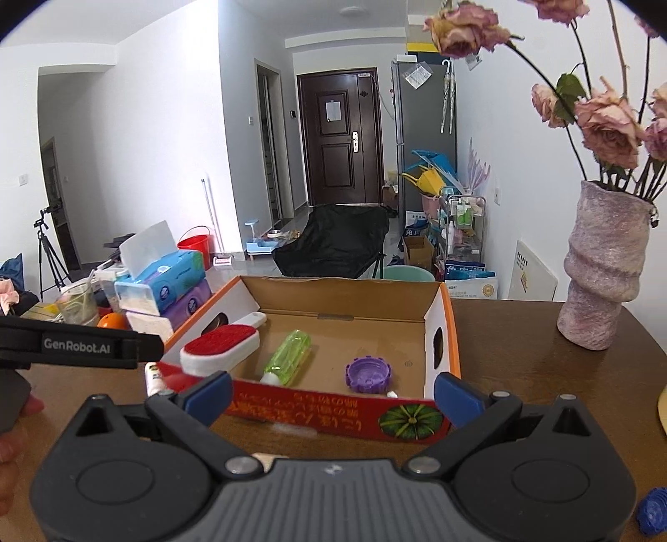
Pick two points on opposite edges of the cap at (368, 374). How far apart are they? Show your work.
Real size ≈ 5.2 cm
Edge pixels: (345, 374), (390, 374)
Apparent size = 390 - 345 = 45 px
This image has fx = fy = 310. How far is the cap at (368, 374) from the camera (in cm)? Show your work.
Distance = focal length × real size / apparent size = 310 × 5.2 / 45 = 35.8 cm
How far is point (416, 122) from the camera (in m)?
2.452
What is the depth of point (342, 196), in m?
4.628
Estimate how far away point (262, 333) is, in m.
0.477
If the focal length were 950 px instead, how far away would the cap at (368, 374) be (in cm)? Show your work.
Distance = focal length × real size / apparent size = 950 × 5.2 / 45 = 109.8 cm
